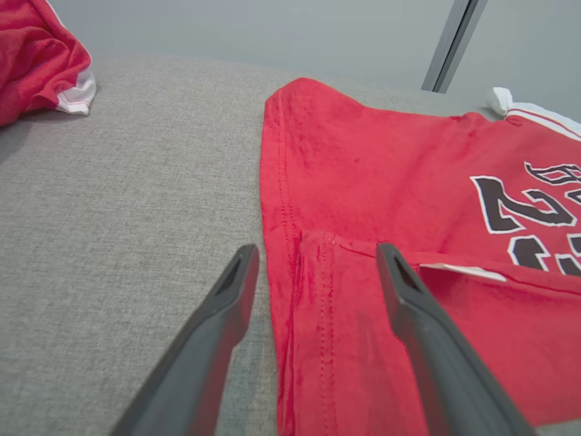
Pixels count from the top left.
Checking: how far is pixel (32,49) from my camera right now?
Close to 22.1 centimeters.
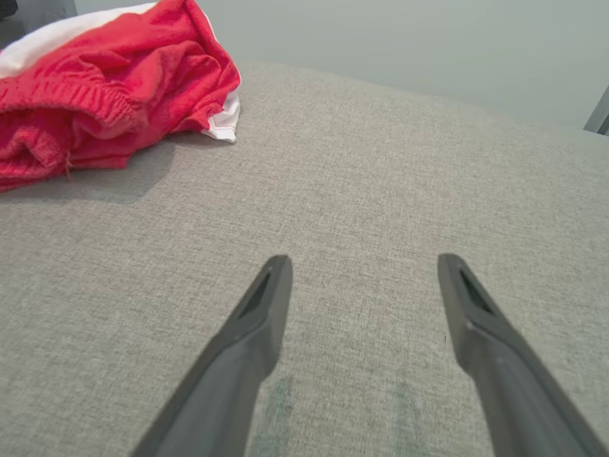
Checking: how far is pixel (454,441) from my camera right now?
Close to 13.1 centimeters.
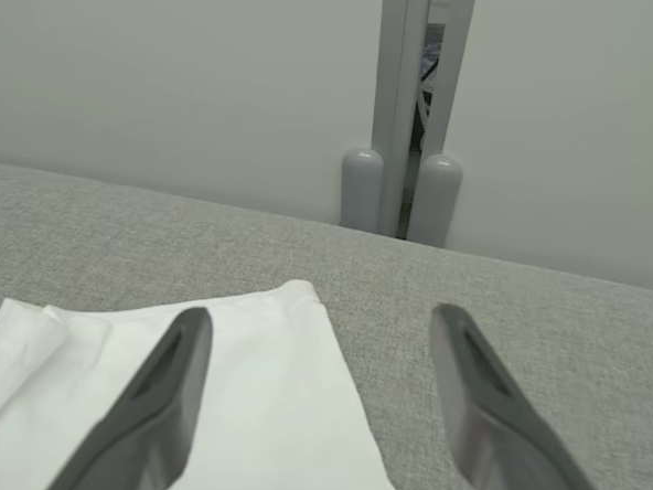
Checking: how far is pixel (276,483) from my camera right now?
Close to 17.0 centimeters.
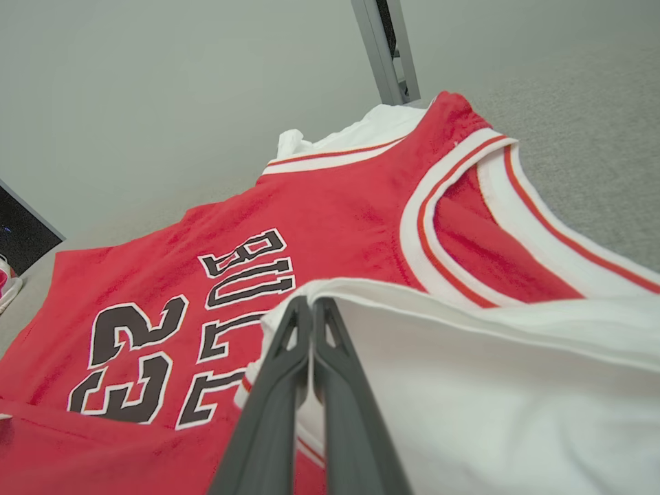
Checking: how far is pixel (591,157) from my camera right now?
Close to 17.8 centimeters.
